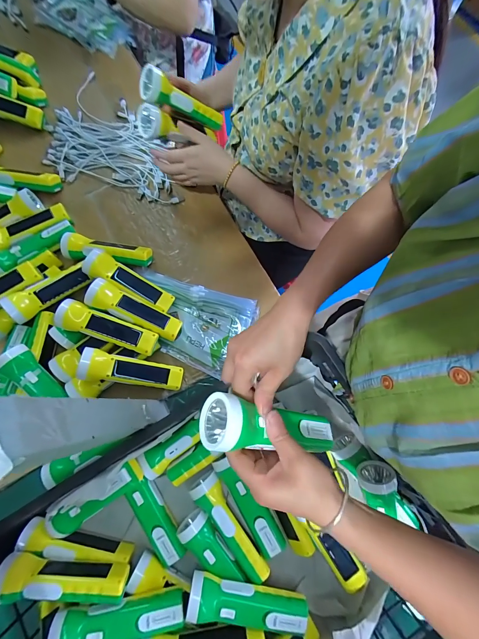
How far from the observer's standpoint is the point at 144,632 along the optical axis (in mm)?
376

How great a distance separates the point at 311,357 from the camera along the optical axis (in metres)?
0.493

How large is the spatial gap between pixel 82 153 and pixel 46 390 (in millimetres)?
534

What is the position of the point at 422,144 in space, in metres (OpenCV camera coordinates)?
(0.159, -0.151, 0.243)

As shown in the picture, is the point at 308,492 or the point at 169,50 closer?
the point at 308,492

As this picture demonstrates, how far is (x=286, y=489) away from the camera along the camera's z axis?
9.96 inches

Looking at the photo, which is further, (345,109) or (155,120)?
(155,120)

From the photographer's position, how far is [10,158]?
64.2 centimetres

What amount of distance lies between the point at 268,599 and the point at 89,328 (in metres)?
0.490

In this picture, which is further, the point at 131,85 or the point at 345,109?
the point at 131,85

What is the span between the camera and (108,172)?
2.092 feet

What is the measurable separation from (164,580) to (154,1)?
110.8 cm

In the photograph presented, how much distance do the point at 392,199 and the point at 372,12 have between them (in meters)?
0.226

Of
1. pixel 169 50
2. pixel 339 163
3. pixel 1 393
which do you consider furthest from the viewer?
pixel 169 50

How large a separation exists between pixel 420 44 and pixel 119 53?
0.740m

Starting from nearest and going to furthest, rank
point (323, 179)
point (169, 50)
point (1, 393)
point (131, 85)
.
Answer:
point (323, 179) < point (1, 393) < point (131, 85) < point (169, 50)

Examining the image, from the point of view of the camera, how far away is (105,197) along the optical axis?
62.7 centimetres

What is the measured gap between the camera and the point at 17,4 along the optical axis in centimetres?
76.0

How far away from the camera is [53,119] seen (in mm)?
664

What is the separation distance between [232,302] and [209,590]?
44.1cm

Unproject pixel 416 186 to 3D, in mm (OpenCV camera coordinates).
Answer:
(157, -119, 250)

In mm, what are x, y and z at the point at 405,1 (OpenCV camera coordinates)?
(188, -359, 317)

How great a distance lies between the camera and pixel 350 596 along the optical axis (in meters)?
0.422
